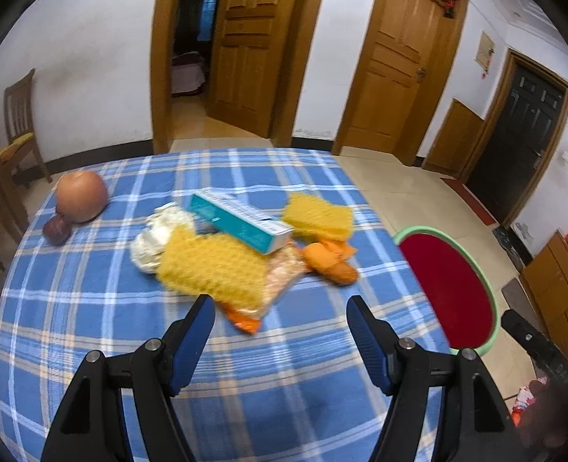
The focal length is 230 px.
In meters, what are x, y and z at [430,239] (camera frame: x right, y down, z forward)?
(0.268, 0.013, 0.358)

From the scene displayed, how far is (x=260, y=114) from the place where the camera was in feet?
5.454

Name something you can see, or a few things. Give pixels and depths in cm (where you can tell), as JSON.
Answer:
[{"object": "yellow foam net", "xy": [211, 264]}, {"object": "teal box", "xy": [238, 221], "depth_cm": 18.2}, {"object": "checked tablecloth", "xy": [99, 308], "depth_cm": 15.4}, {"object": "crumpled white wrapper", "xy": [155, 237], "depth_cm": 16.7}]

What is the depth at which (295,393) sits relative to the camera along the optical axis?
5.66 inches

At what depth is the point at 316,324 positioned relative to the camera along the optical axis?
0.190m

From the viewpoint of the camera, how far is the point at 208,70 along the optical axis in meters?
2.678

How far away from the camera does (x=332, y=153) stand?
174.0cm

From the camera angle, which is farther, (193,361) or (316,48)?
(316,48)

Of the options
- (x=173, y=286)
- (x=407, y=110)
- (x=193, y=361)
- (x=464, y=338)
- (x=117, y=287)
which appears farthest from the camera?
(x=407, y=110)

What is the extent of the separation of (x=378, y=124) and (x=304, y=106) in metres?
0.868

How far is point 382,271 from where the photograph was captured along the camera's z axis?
24.3 centimetres

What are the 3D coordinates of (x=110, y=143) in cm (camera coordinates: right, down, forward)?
(-119.4, -62.1, 116.8)

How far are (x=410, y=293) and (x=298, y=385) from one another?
161 mm

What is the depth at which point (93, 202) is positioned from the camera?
0.207 m

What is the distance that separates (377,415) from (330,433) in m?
0.044

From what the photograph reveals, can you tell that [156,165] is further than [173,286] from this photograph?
Yes

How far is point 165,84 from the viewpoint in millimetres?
1049

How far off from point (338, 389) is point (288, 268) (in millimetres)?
116
